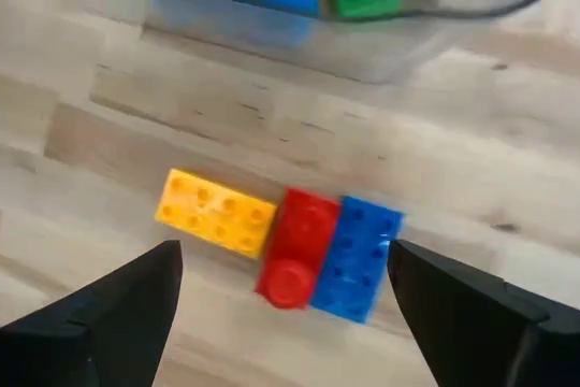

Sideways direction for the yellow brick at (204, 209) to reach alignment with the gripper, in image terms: right.
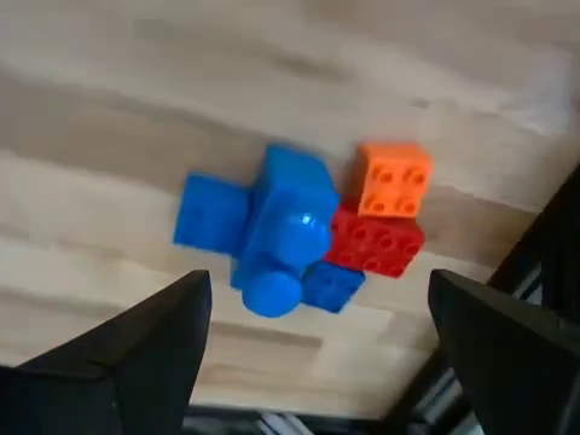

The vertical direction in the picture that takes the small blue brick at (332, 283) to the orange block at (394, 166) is up.
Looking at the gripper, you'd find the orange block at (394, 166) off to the right in this shot.
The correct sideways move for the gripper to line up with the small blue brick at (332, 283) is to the right.
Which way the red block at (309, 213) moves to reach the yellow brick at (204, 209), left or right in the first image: left.
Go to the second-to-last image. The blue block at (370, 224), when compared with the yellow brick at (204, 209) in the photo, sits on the right.
